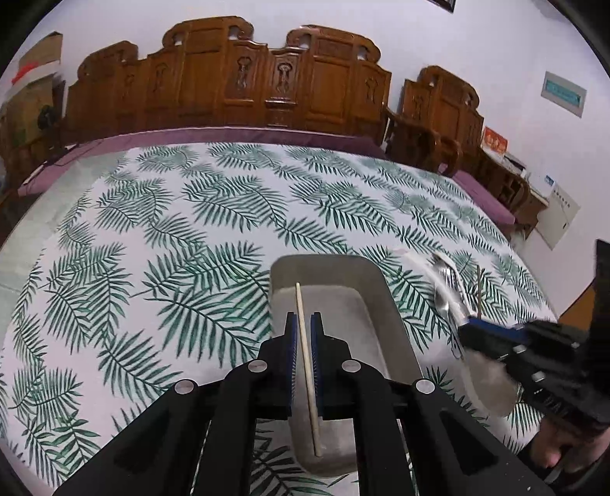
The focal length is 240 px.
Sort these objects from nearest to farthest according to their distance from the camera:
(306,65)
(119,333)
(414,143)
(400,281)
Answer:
(119,333) < (400,281) < (414,143) < (306,65)

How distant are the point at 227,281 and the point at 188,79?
1277mm

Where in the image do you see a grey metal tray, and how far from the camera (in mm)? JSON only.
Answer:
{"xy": [382, 307], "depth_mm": 245}

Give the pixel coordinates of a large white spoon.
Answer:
(490, 384)

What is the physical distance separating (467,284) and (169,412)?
44.0 centimetres

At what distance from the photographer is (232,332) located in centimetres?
22.8

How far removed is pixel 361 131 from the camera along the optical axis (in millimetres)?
1208

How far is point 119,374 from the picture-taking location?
0.16m

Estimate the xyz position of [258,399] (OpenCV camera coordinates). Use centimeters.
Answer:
(-1.5, 4.9, 6.5)

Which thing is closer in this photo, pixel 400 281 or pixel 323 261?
pixel 323 261

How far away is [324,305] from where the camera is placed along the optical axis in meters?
0.27

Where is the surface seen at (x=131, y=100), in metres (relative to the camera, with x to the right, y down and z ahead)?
(-0.990, -0.872, 0.898)

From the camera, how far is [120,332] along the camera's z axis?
193 millimetres

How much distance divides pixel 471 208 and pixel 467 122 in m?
1.12

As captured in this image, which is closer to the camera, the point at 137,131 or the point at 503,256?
the point at 503,256

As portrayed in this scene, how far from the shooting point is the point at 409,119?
1.20 metres

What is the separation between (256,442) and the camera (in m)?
0.15

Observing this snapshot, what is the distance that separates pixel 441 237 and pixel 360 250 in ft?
0.70

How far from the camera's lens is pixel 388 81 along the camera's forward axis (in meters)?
1.07
